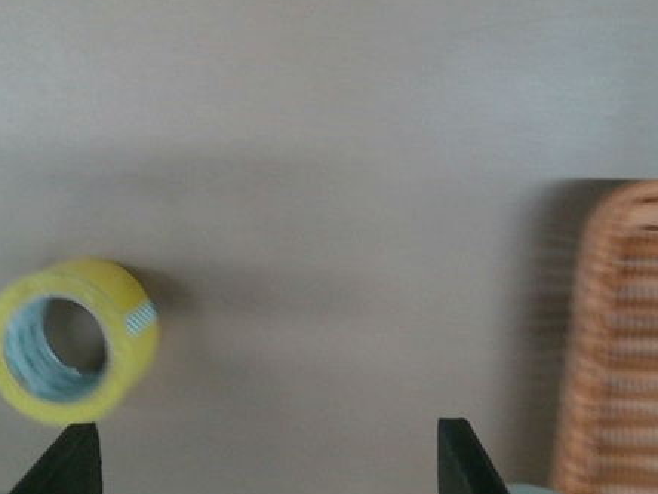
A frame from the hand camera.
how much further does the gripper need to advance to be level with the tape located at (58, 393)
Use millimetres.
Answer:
232
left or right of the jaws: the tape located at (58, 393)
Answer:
left
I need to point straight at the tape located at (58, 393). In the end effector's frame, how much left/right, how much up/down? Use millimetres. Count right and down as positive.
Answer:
[-163, 89]
